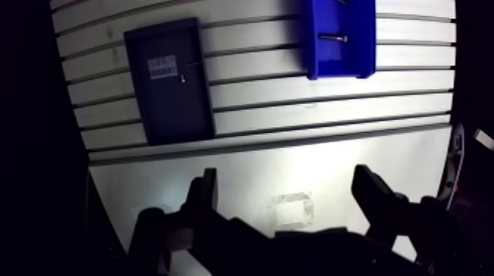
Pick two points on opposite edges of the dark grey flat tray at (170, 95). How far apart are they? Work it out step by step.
Physical size: about 12.5 cm
Edge pixels: (134, 88), (205, 77)
Size in pixels = sqrt((205 - 134)^2 + (88 - 77)^2) = 72 px
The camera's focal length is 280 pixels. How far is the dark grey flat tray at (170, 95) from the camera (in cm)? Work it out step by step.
Distance = focal length * physical size / size in pixels = 280 * 12.5 / 72 = 48.6 cm
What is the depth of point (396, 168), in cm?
53.1
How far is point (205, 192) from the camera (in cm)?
13.6
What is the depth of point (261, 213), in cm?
57.9
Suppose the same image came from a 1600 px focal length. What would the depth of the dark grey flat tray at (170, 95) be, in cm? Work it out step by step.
Distance = focal length * physical size / size in pixels = 1600 * 12.5 / 72 = 277.8 cm
